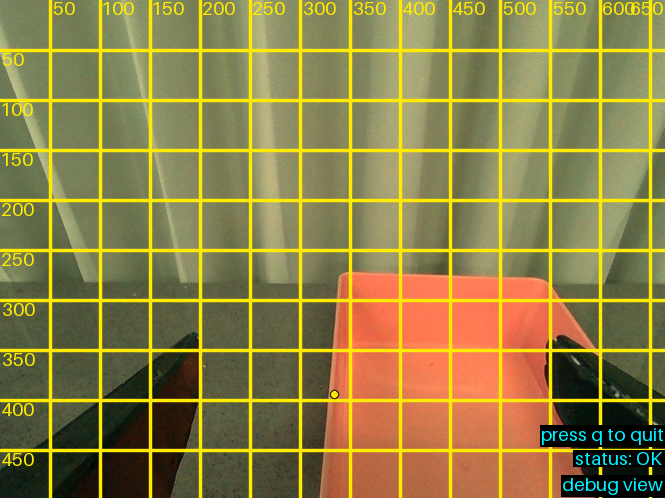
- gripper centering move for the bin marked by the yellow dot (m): 0.007 left / 0.214 down
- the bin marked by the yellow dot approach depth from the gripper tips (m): 0.172
